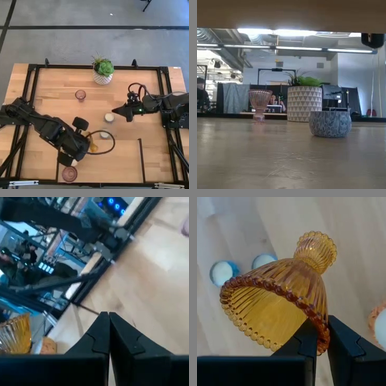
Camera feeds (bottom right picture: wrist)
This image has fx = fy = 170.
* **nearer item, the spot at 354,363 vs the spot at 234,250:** The spot at 354,363.
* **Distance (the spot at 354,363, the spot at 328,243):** 0.108 metres.
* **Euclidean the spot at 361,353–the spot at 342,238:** 0.185 metres.
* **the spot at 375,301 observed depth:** 0.203 metres.
